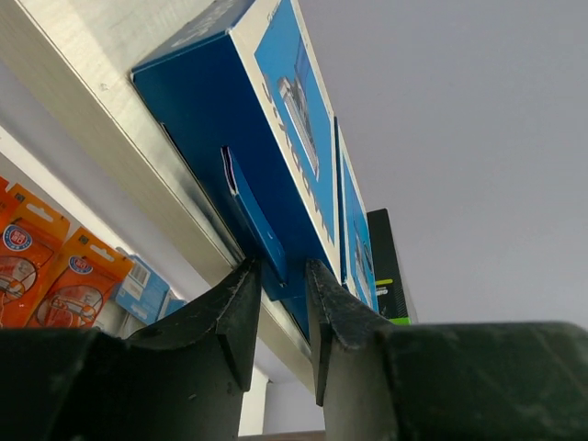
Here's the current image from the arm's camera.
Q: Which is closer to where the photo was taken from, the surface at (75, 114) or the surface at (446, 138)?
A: the surface at (75, 114)
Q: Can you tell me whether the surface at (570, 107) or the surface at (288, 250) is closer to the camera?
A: the surface at (288, 250)
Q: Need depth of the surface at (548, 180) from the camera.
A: 46cm
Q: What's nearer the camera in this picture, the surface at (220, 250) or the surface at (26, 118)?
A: the surface at (220, 250)
